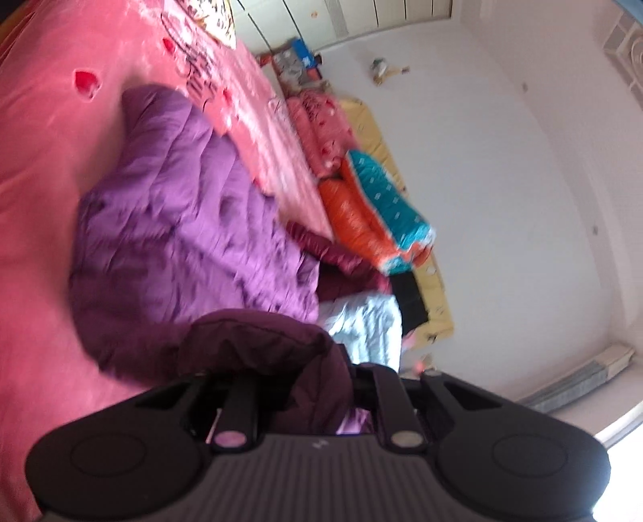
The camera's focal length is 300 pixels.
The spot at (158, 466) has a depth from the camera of 5 cm.
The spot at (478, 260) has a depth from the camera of 178 cm.
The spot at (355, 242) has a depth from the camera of 143 cm.
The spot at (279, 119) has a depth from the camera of 125 cm.
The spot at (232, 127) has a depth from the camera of 57 cm.
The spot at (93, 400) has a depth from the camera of 15 cm.
